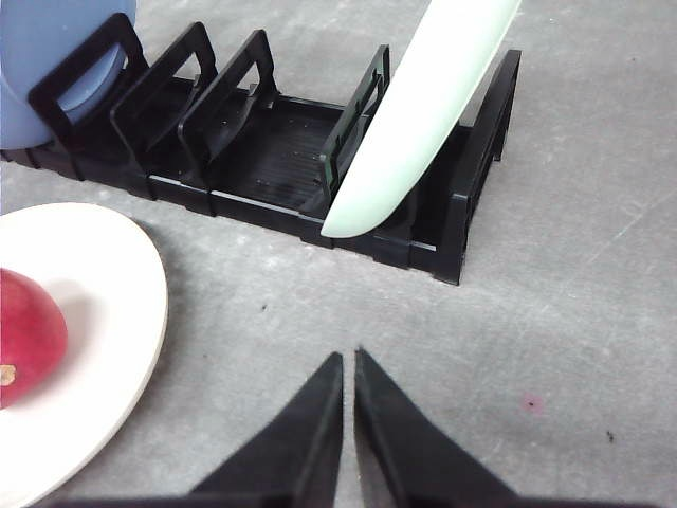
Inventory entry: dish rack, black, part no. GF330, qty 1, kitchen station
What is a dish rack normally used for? Holding dishes upright to dry
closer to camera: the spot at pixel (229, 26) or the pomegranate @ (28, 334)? the pomegranate @ (28, 334)
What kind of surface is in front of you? It is a grey, slightly mottled flat surface with a few small marks.
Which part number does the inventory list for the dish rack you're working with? GF330
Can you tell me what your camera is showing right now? I see a black rack holding a pale green dish and a blue one, a white plate with a round red item on it, and dark gripper fingers at the bottom edge.
